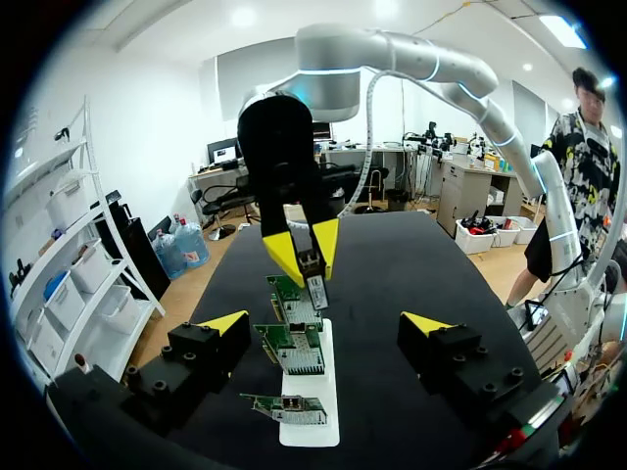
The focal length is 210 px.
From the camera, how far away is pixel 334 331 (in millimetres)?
341

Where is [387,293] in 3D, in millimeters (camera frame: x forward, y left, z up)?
(406, -134, -112)

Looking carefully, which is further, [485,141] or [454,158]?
[485,141]

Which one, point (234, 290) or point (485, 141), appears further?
point (485, 141)

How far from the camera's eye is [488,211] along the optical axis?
170.0 centimetres

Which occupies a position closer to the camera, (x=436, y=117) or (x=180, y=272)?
(x=180, y=272)

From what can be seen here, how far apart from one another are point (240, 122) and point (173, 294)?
1931mm

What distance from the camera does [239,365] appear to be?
0.28m

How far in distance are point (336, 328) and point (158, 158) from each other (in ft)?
8.45

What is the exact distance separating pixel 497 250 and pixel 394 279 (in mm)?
1973

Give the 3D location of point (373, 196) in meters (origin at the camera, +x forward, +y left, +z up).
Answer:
(2.457, -0.627, 0.533)

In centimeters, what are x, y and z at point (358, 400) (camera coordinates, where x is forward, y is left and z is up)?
(22.5, -5.0, -23.1)

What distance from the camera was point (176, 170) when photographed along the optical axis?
2.04 meters

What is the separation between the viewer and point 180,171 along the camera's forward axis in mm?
2122

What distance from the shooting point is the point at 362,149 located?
7.434ft

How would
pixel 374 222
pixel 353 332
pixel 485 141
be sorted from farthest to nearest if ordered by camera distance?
pixel 485 141
pixel 374 222
pixel 353 332

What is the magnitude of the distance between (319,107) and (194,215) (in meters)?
2.88

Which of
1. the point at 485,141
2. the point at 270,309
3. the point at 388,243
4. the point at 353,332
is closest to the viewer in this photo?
the point at 353,332

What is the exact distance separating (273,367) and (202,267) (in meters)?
1.88

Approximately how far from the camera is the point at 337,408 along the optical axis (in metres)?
0.22

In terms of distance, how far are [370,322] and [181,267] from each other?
2017mm

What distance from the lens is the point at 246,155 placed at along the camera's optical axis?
16.6cm

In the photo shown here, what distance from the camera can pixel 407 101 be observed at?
227.5 centimetres
